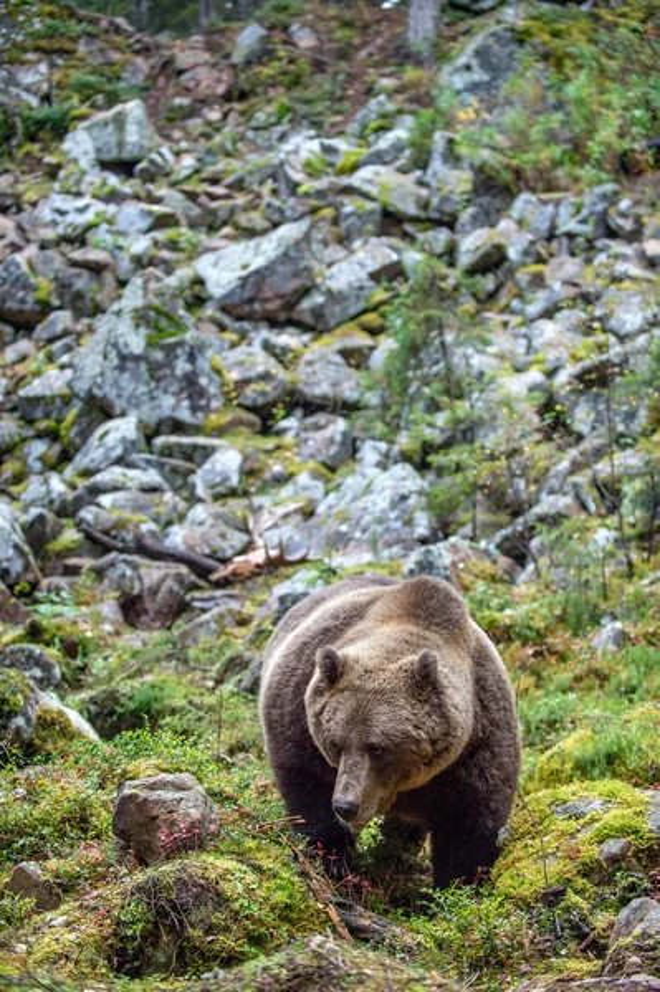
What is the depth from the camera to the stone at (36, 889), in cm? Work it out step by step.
Edge pixels: (11, 871), (60, 900)
Actual size across the line of sight ~ 24.6 cm
Size in the image = sqrt((60 - 11)**2 + (900 - 871)**2) = 57 px
Focal length ~ 960 px
Depth = focal length * actual size / size in the image = 960 * 24.6 / 57 = 414.3 cm
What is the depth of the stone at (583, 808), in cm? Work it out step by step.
Edge pixels: (555, 815), (606, 801)
Actual size across the line of sight ~ 28.5 cm
Size in the image = sqrt((606 - 555)**2 + (815 - 801)**2) = 53 px
Depth = focal length * actual size / size in the image = 960 * 28.5 / 53 = 516.2 cm
